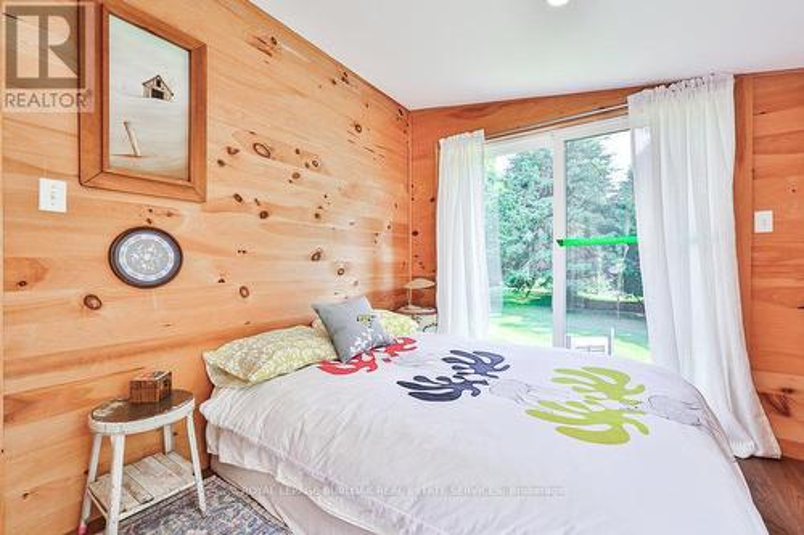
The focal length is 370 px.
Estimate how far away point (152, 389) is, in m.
1.439
